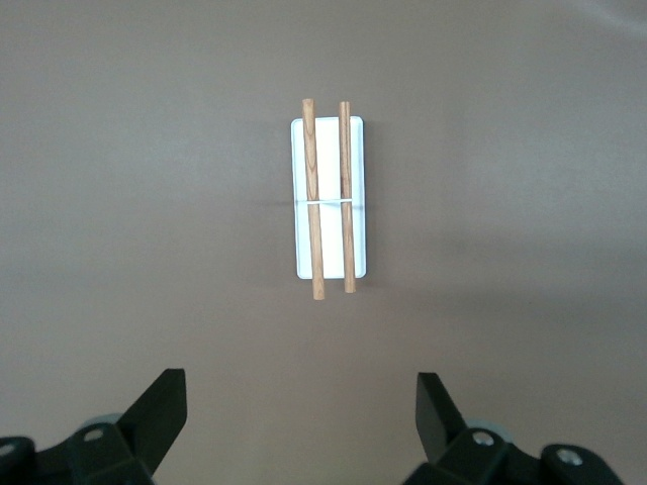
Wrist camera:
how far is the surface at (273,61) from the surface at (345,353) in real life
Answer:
My estimate is 0.460 metres.
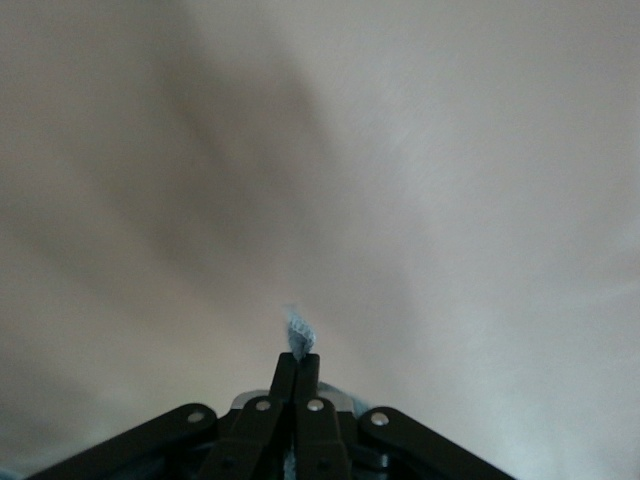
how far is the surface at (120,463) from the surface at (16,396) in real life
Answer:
My estimate is 0.588 metres.
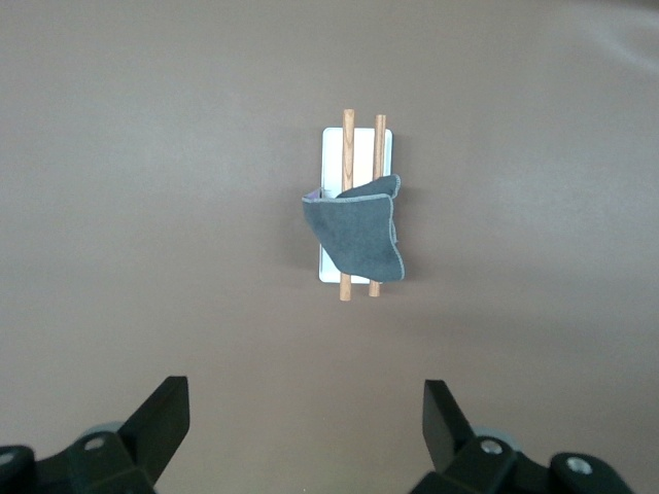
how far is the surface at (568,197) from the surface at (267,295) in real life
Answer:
My estimate is 0.504 metres.
